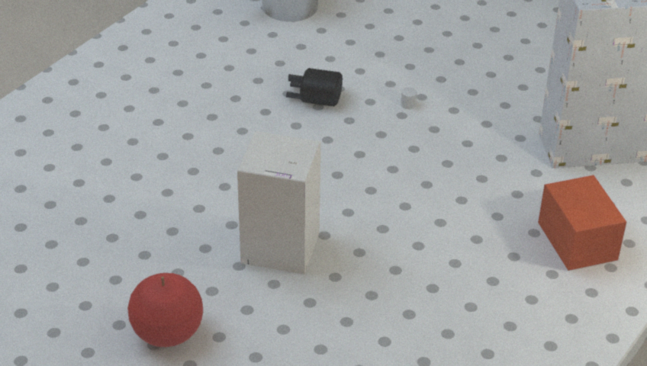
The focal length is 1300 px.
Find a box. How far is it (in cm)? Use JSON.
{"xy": [581, 222], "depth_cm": 131.9}
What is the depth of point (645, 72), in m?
1.394
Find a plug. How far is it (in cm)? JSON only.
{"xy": [317, 87], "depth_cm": 153.0}
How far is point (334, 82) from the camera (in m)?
1.530
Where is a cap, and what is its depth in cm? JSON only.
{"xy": [408, 97], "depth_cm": 153.8}
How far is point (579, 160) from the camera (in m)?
1.466
